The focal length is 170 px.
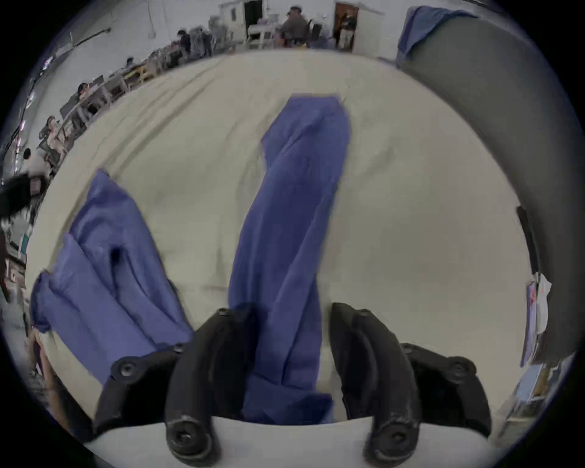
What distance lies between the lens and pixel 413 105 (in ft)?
0.87

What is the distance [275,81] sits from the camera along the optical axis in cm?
26.7

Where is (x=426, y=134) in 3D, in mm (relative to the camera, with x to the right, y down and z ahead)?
(232, -173, 208)

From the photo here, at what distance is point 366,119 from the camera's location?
207 mm

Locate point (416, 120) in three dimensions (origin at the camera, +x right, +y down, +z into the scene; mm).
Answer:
(236, -217, 228)

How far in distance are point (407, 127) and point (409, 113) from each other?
85 millimetres

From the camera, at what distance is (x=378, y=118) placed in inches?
8.38

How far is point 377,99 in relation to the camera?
251mm

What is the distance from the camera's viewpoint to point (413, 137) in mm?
198

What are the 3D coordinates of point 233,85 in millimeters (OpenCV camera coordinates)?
(-125, -314, 263)

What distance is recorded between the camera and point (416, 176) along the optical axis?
17.7 centimetres

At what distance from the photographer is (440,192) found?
0.17 m

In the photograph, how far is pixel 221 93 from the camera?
26.2cm
